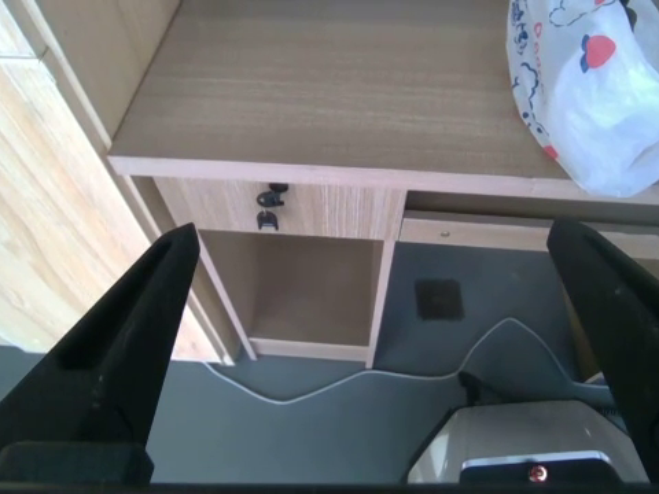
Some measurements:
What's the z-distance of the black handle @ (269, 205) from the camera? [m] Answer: Roughly 0.494 m
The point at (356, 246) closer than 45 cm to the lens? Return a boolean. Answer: False
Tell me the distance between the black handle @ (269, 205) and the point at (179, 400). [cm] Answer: Roughly 69.0 cm
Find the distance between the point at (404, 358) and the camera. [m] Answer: Roughly 1.047 m
